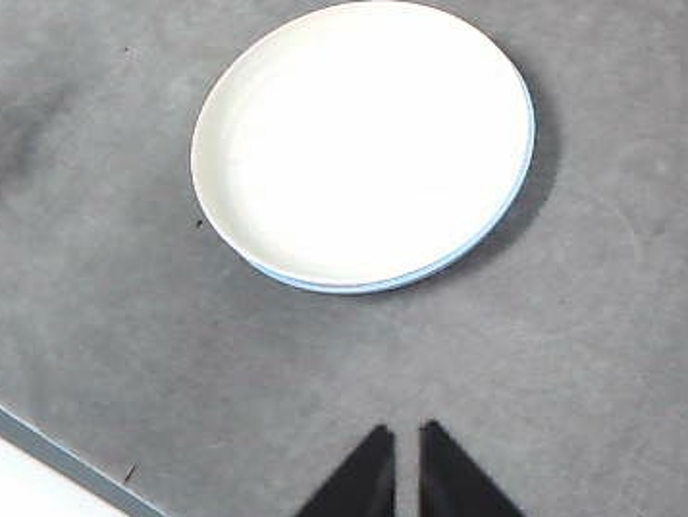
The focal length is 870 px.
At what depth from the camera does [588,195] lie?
1.579ft

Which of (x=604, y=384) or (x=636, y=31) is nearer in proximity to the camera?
(x=604, y=384)

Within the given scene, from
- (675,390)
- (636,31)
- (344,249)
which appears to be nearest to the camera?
(675,390)

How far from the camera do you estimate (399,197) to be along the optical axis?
50.3 centimetres

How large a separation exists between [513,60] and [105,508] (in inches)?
14.00

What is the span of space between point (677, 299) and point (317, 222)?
205 millimetres

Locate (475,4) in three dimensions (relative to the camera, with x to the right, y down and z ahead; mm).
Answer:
(88, -171, 577)

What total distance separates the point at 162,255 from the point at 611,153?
279 mm

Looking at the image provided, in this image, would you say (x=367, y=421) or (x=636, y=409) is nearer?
(x=636, y=409)

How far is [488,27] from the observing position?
56.5cm

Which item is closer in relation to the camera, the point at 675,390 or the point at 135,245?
the point at 675,390

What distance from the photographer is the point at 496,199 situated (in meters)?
0.481

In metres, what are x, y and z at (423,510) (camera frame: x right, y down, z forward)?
(0.010, 0.033, 0.114)

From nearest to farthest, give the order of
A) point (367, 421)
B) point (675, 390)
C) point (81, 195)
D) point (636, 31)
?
point (675, 390)
point (367, 421)
point (636, 31)
point (81, 195)

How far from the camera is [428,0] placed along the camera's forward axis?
592mm

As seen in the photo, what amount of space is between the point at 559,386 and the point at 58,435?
0.281 m

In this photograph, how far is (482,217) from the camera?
480 mm

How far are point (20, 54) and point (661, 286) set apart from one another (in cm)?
50.2

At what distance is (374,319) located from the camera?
483 millimetres

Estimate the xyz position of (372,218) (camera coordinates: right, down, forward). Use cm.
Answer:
(1.7, -2.3, 50.1)

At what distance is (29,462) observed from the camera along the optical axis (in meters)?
0.502

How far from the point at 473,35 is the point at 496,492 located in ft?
1.509

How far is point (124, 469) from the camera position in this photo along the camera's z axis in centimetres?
48.3
